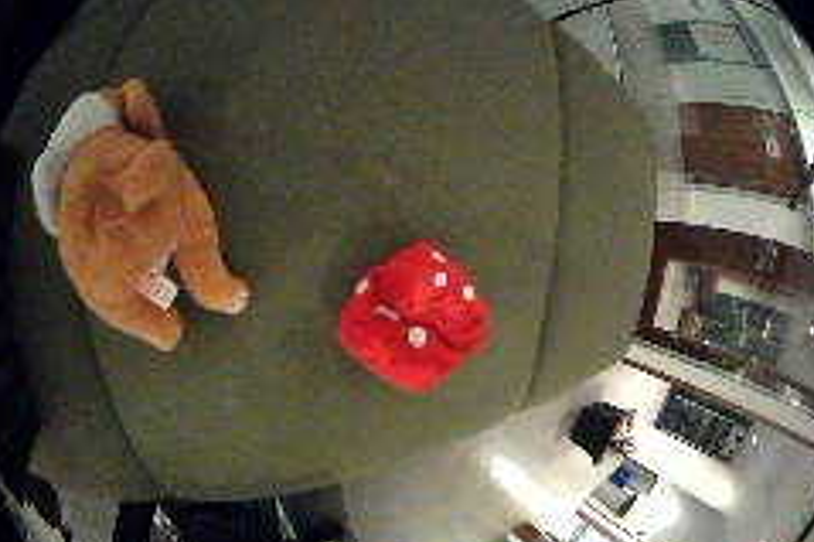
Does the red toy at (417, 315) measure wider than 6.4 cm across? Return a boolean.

true

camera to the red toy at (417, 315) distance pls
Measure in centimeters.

Looks like 18.7 cm.

